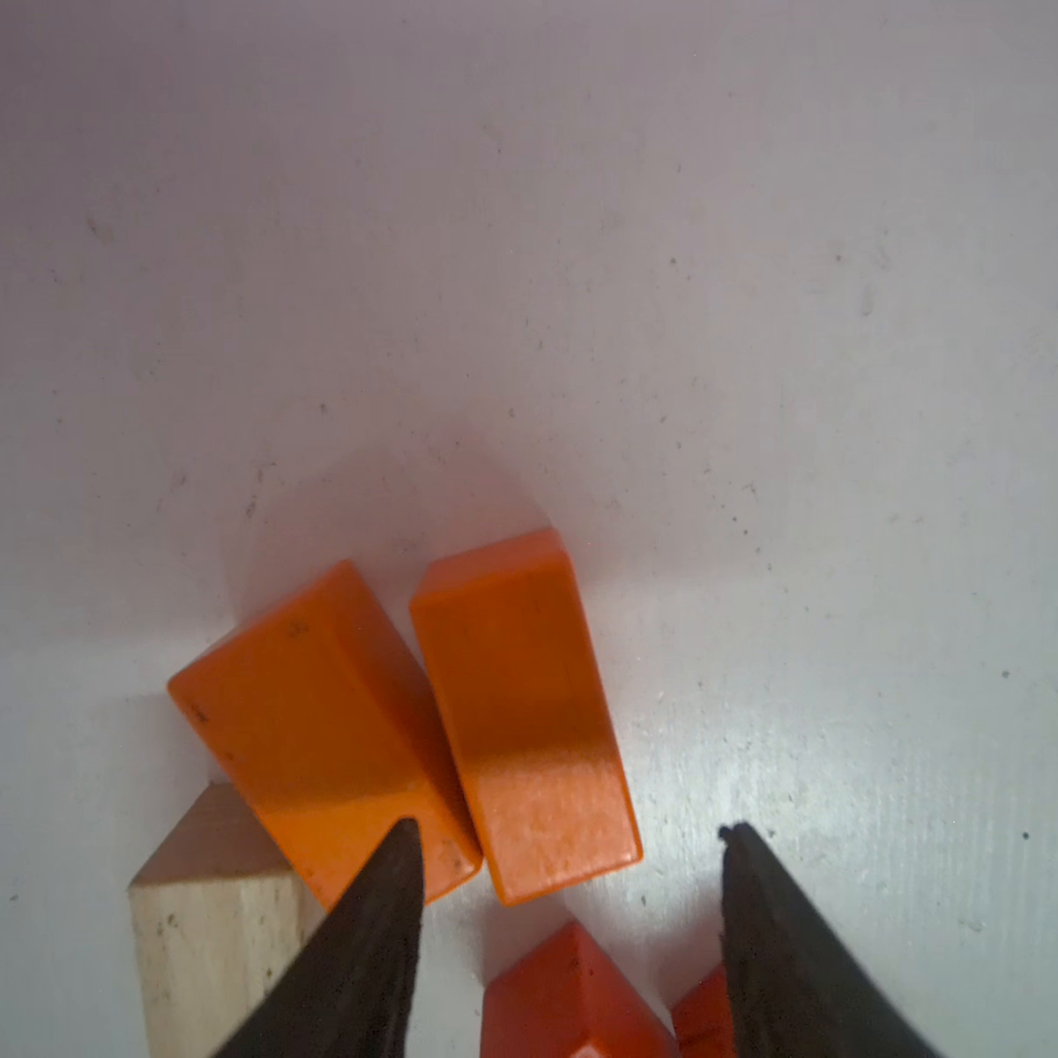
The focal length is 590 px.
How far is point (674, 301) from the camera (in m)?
0.129
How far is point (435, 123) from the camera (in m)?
0.120
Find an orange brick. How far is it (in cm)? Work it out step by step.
Location: (307, 699)
Edge pixels: (255, 620), (439, 896)
Size in the image = √((439 - 255)² + (896 - 620)²) = 332 px
True size ≈ 5.9 cm
Depth = focal length · true size / size in the image = 590 · 5.9 / 332 = 10.5 cm
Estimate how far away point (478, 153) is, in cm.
12.1
